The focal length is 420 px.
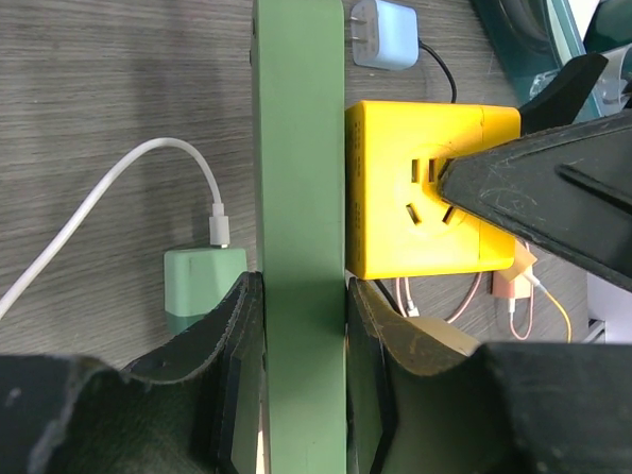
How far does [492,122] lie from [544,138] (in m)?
0.020

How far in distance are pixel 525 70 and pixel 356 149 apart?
0.403 metres

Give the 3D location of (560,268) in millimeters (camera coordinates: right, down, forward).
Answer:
(328, 42, 555)

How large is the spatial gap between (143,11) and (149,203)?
3.91 inches

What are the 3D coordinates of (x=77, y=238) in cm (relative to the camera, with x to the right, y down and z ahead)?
(-11.5, 0.1, 20.0)

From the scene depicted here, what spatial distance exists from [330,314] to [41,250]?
142mm

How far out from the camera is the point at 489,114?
0.141 metres

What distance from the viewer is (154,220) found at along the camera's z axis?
222mm

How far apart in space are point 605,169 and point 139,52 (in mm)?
213

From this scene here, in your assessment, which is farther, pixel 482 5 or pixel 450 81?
pixel 482 5

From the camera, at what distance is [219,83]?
0.241 meters

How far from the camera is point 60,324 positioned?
0.197 meters

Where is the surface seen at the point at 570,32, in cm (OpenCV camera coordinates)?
(21.4, -17.2, 34.6)

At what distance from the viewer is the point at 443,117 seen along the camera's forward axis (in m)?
0.137

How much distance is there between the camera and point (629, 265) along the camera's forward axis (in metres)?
0.130

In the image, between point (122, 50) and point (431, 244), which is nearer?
point (431, 244)

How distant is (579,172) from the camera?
0.416 feet

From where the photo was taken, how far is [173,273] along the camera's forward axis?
8.42 inches

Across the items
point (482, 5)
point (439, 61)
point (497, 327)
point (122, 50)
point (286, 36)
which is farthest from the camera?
point (497, 327)

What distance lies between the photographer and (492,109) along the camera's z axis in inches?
5.58

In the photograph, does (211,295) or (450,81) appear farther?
(450,81)

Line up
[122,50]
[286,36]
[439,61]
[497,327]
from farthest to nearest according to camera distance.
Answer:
[497,327] → [439,61] → [122,50] → [286,36]

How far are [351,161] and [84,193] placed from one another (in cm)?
13.8
